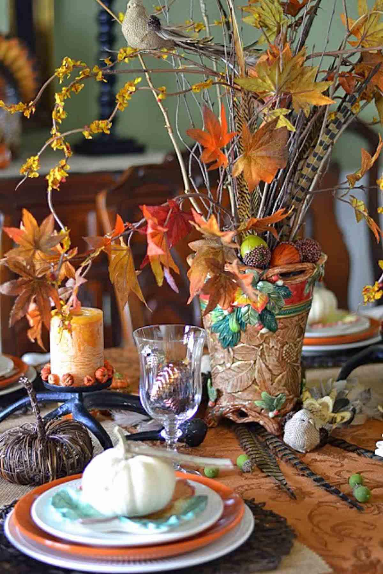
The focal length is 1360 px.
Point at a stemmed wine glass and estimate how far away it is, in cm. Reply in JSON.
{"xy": [170, 375], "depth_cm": 179.1}
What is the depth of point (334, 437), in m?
1.992
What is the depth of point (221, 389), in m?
2.043
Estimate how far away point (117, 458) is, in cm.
155.6
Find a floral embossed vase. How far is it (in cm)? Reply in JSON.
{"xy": [260, 347], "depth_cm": 200.2}
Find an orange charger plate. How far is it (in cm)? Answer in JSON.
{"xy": [131, 551], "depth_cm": 146.7}
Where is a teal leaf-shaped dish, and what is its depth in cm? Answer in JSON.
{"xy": [120, 523], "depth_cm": 151.7}
